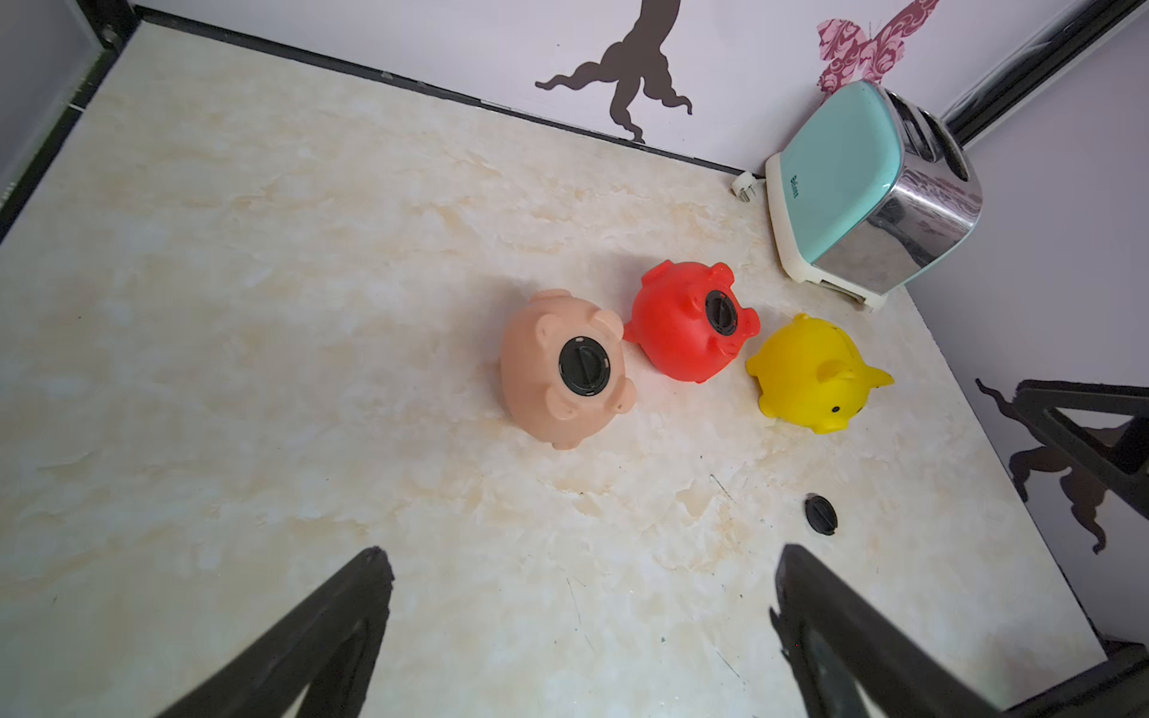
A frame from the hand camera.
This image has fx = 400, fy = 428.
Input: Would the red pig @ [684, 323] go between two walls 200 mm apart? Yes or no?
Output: yes
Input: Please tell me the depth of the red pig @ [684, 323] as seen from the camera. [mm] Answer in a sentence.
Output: Seen from the camera, the red pig @ [684, 323] lies at a depth of 369 mm.
